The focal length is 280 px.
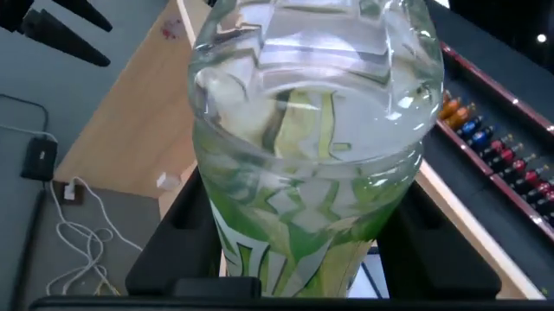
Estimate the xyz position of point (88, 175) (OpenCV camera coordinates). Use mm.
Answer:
(-837, 95, 1253)

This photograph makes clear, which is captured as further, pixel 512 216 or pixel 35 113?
pixel 512 216

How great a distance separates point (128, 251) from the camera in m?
1.24

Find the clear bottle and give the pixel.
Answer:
(312,155)

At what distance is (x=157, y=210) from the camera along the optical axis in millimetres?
1469

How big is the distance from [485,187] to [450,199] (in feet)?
5.37

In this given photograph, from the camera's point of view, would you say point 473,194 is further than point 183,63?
Yes

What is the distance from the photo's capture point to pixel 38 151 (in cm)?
112.4

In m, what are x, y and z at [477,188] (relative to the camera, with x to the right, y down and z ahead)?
(1.336, 0.228, 1.872)

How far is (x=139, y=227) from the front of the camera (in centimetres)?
134.9

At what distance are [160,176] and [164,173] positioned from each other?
0.03 metres

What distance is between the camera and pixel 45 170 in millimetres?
1096

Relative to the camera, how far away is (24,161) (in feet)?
3.53

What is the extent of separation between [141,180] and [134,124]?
36.0 cm

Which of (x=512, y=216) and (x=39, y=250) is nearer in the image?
(x=39, y=250)

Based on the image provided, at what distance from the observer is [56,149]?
1.18m

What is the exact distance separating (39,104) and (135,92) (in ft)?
1.85

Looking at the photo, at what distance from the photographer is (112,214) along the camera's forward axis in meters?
1.31
